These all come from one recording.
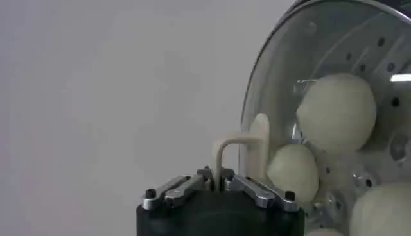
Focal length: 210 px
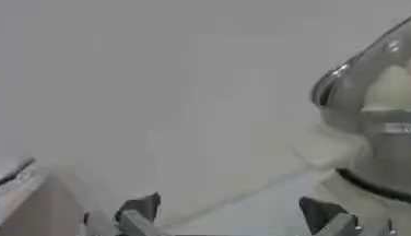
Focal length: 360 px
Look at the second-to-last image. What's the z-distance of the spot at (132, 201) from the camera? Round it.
about 54 cm

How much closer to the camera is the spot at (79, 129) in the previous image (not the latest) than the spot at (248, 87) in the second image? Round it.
18 cm

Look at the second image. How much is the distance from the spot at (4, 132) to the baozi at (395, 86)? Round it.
about 68 cm

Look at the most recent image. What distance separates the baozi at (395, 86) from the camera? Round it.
about 40 cm

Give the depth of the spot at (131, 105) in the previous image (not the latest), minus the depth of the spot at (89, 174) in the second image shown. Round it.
-23 cm

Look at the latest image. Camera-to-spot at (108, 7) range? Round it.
about 64 cm

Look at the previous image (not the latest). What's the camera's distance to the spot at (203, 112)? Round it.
about 50 cm

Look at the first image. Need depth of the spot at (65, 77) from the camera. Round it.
about 47 cm

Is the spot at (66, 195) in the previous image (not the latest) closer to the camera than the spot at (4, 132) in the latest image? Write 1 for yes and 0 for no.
1

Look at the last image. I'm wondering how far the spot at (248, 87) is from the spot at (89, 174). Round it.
about 36 cm

